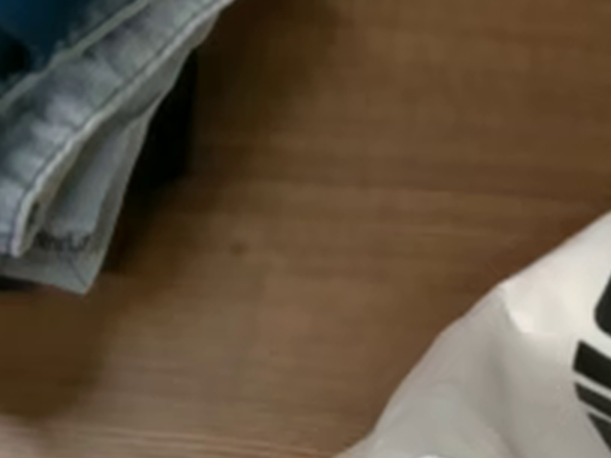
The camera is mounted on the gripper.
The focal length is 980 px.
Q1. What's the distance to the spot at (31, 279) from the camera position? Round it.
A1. 14in

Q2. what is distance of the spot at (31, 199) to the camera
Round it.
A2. 12in

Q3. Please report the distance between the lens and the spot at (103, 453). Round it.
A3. 14in

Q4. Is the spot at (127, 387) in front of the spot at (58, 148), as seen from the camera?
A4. no

